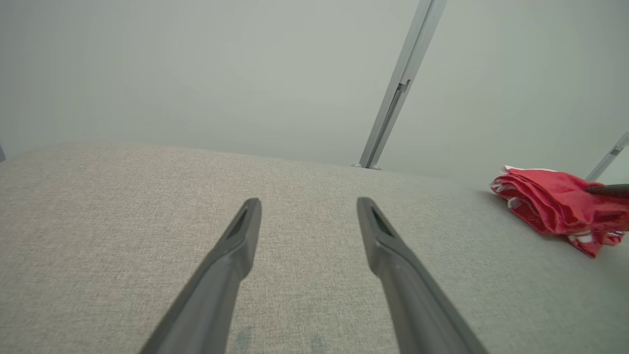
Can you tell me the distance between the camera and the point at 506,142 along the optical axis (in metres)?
0.811

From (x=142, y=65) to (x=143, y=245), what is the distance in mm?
490

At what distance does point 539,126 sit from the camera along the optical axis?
796 millimetres

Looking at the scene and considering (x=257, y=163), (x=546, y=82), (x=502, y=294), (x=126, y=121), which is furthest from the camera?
(x=546, y=82)

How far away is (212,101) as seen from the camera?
576mm

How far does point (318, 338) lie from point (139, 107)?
62.4cm

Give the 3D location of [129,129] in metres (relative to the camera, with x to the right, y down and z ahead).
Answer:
(-0.444, -0.102, 0.572)

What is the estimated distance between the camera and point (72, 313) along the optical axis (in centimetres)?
13.6

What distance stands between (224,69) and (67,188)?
0.403 m

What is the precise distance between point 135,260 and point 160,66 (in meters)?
0.495

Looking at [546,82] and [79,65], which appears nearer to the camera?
[79,65]

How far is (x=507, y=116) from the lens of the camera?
75.6 cm

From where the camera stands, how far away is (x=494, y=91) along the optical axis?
2.294 feet

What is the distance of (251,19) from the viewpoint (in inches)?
19.86

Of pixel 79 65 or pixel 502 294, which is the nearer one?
pixel 502 294

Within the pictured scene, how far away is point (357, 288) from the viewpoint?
0.194 metres

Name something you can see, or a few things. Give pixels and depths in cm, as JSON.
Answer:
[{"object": "garment", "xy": [555, 204], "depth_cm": 34.0}, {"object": "grey post", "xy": [398, 88], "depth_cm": 65.7}]

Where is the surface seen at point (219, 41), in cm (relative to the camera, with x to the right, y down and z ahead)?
(-20.3, -28.0, 51.4)
